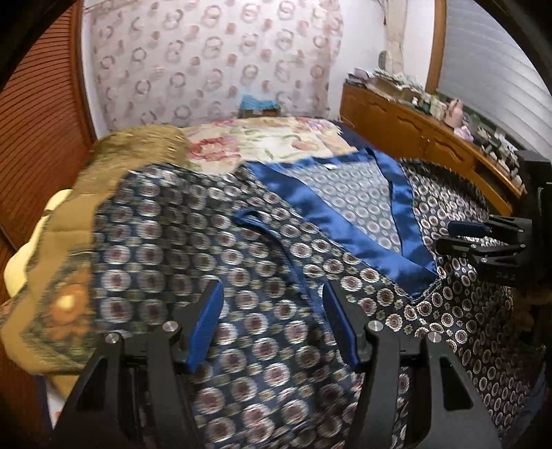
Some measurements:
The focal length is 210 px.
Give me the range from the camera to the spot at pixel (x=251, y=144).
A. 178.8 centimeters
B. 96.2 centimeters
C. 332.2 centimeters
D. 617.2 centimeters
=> B
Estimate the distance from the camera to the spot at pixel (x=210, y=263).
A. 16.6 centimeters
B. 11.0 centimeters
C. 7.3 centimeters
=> A
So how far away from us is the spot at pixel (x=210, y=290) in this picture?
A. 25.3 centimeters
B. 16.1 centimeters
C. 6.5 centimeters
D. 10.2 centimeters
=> D
